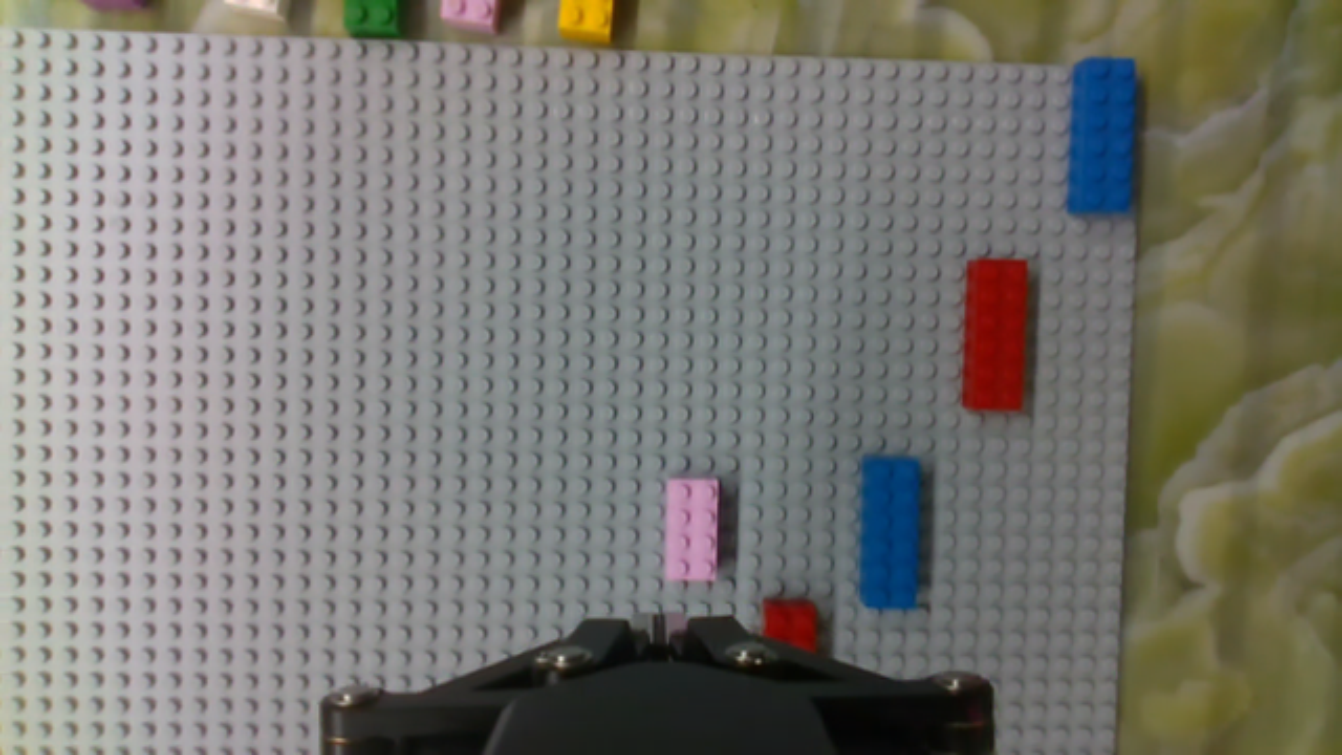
What would a ruler say the blue brick at (1101, 160) is, lengthwise in metres? Reply in plain English.
=> Approximately 0.047 m.
Determine the physical width of the blue brick at (1101, 160). In metres, please. Reply in plain English.
=> Something like 0.019 m.
